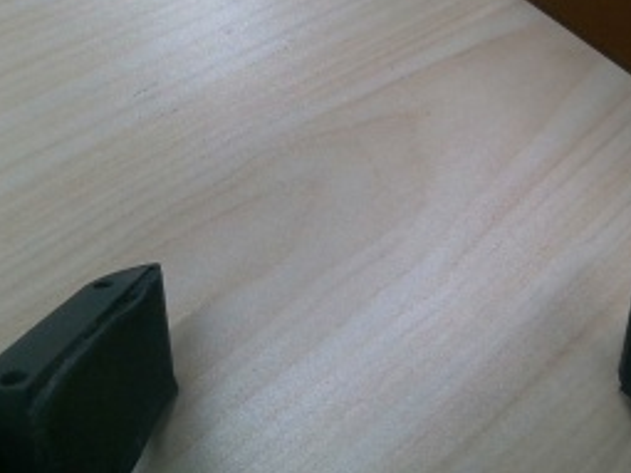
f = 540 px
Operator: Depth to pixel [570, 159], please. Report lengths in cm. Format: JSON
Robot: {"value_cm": 13.6}
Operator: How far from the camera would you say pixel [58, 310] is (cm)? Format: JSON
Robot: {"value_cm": 7.5}
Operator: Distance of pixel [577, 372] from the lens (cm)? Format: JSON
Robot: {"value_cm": 11.1}
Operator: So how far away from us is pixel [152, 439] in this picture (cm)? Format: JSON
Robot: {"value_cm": 10.4}
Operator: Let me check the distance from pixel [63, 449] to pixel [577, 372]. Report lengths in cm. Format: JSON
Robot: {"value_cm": 9.8}
